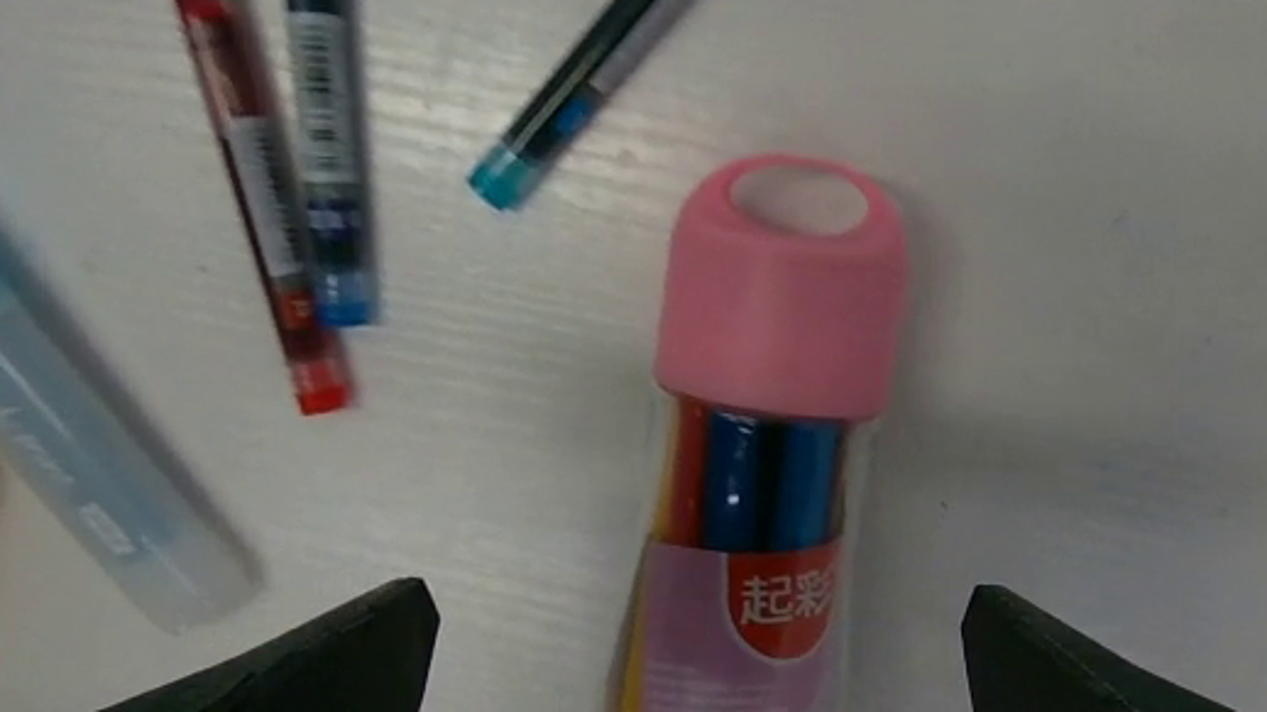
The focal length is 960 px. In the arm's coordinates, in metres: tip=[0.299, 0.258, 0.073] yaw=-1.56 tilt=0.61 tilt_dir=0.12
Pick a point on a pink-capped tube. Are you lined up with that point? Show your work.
Pink-capped tube: pixel (747, 541)
Where the gripper would land if it went straight down: (706, 567)
Gap right in the image ≈ 0.007 m
Gap up in the image ≈ 0.005 m
Image right, in the arm's axes = (cos(yaw), sin(yaw)) = (cos(-1.56), sin(-1.56)) = (0.011, -1.000)
Image up, in the arm's axes = (-sin(yaw), cos(yaw)) = (1.000, 0.011)
Move = gap right × image right + gap up × image up = 0.007 × (0.011, -1.000) + 0.005 × (1.000, 0.011) = (0.005, -0.007) m
Target = tip + move = (0.299, 0.258) + (0.005, -0.007) = (0.304, 0.251) m
Distance to move = √(0.005² + (-0.007)²) = 0.009 m
Lined up (within 0.02 m)? 0.009 < 0.02, so yes
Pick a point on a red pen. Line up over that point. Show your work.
Red pen: pixel (245, 150)
Where the gripper would land if it went straight down: (706, 567)
Gap right in the image ≈ -0.092 m
Gap up in the image ≈ 0.072 m
Image right, in the arm's axes = (cos(yaw), sin(yaw)) = (cos(-1.56), sin(-1.56)) = (0.011, -1.000)
Image up, in the arm's axes = (-sin(yaw), cos(yaw)) = (1.000, 0.011)
Move = gap right × image right + gap up × image up = -0.092 × (0.011, -1.000) + 0.072 × (1.000, 0.011) = (0.071, 0.093) m
Target = tip + move = (0.299, 0.258) + (0.071, 0.093) = (0.370, 0.351) m
Distance to move = √(0.071² + 0.093²) = 0.117 m
Already lined up (within 0.02 m)? 0.117 ≥ 0.02, so no
